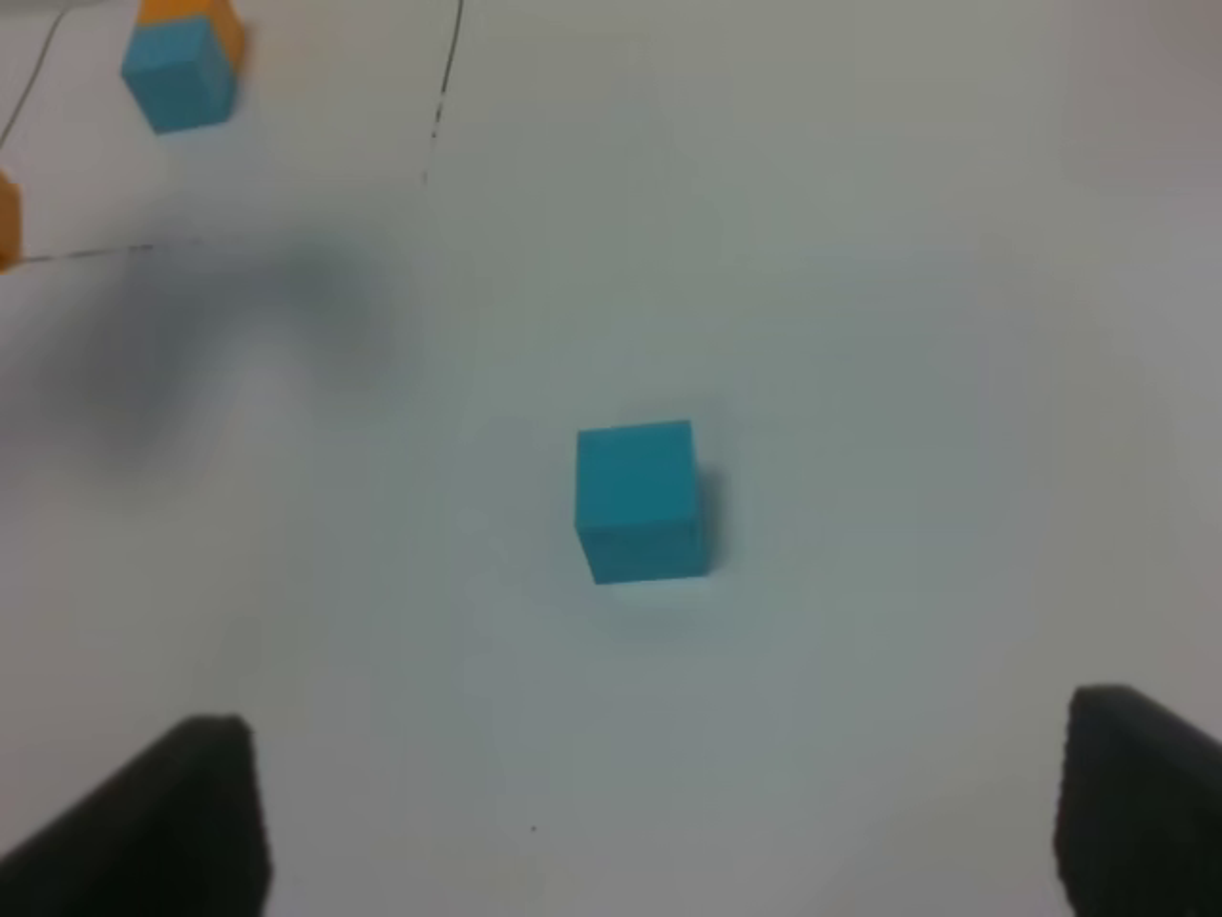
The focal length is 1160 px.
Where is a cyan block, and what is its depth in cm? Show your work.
Location: (640, 499)
Opposite edges: (633, 427), (648, 579)
Size in the image = √((648 − 633)² + (579 − 427)²) = 153 px
Actual size ≈ 5.4 cm
Distance = focal length × actual size / size in the image = 1160 × 5.4 / 153 = 40.9 cm
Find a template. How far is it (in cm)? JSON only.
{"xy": [182, 67], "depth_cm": 58.9}
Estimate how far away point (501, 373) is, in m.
0.48
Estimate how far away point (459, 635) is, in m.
0.41
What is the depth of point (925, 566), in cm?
40.4
